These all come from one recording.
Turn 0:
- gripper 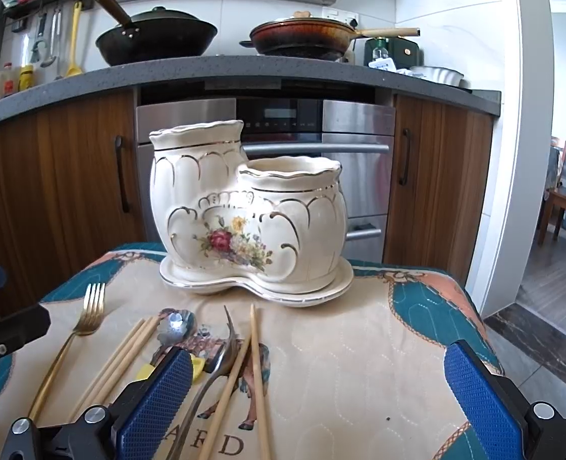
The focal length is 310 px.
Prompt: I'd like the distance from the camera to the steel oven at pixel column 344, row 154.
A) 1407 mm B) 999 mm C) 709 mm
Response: C) 709 mm

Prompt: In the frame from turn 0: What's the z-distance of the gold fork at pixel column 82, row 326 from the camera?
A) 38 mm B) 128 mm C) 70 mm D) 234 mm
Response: D) 234 mm

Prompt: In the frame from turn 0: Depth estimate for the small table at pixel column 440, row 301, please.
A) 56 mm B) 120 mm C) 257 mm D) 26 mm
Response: C) 257 mm

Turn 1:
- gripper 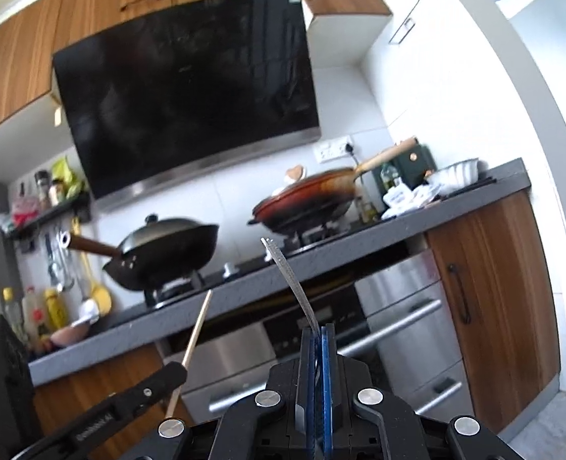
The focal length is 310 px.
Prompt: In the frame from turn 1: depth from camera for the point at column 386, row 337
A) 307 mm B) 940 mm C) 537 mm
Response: C) 537 mm

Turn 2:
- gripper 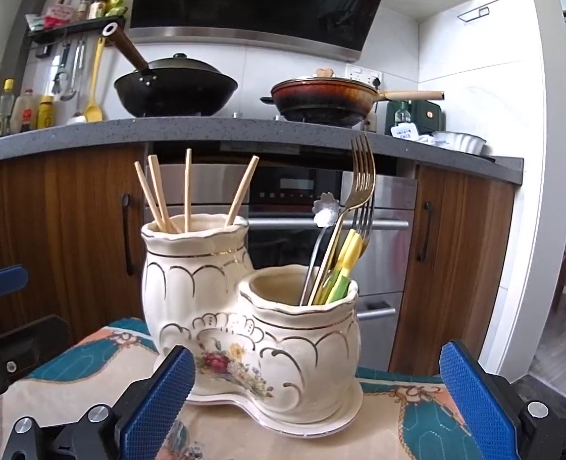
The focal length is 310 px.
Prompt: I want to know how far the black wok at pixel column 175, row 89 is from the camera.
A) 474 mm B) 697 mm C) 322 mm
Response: B) 697 mm

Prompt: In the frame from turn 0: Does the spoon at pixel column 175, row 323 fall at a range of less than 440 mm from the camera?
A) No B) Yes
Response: B) Yes

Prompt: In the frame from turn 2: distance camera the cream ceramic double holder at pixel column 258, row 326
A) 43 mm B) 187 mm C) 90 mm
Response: B) 187 mm

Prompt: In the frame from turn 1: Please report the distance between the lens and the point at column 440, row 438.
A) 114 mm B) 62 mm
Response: B) 62 mm

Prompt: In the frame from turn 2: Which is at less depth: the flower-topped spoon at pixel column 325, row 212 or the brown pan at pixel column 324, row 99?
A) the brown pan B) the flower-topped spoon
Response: B) the flower-topped spoon

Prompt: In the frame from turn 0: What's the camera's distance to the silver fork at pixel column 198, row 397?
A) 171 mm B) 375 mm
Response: A) 171 mm

